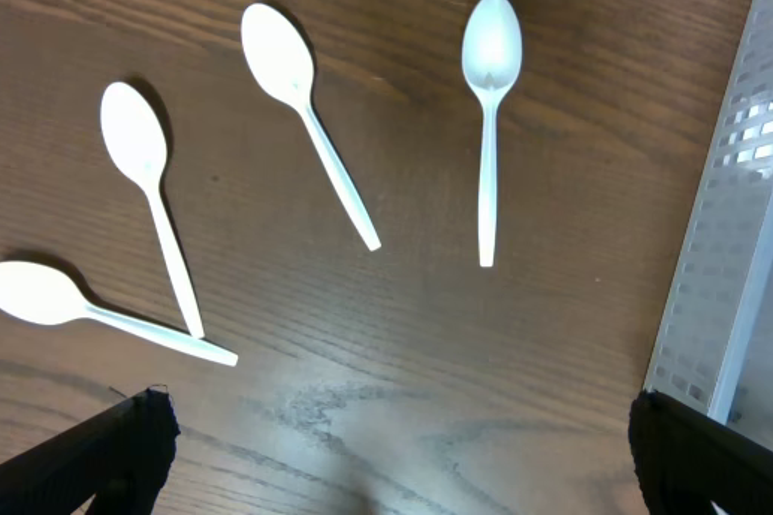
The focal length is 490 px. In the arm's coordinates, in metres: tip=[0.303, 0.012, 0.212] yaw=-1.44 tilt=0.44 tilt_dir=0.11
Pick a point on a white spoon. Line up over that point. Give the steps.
White spoon: at (26, 288)
Where the gripper would land: (392, 293)
Error right in the picture ≈ -0.237 m
Error up in the picture ≈ 0.002 m
Picture right, in the arm's axes = (cos(yaw), sin(yaw)) = (cos(-1.44), sin(-1.44)) = (0.130, -0.991)
Picture up, in the arm's axes = (-sin(yaw), cos(yaw)) = (0.991, 0.130)
Move = error right × picture right + error up × picture up = -0.237 × (0.130, -0.991) + 0.002 × (0.991, 0.130) = (-0.029, 0.235) m
Target = tip + move = (0.303, 0.012) + (-0.029, 0.235) = (0.274, 0.247) m
Distance to move = √((-0.029)² + 0.235²) = 0.237 m
Lined up before the move (within 0.02 m)? 0.237 ≥ 0.02, so no
